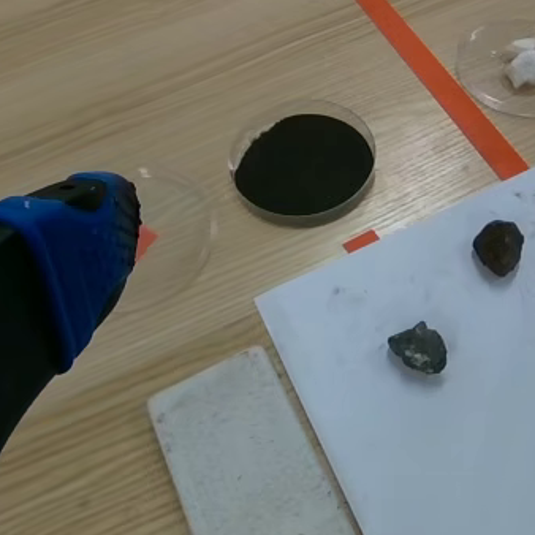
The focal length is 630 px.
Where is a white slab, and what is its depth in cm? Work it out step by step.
Location: (263, 508)
Opposite edges: (184, 507), (311, 446)
Size in the image = √((311 − 184)² + (507 − 446)²) = 141 px
Actual size ≈ 6.0 cm
Depth = focal length × actual size ÷ size in the image = 630 × 6.0 ÷ 141 = 26.8 cm
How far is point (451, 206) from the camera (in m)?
0.359
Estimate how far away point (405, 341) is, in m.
0.300
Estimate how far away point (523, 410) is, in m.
0.292
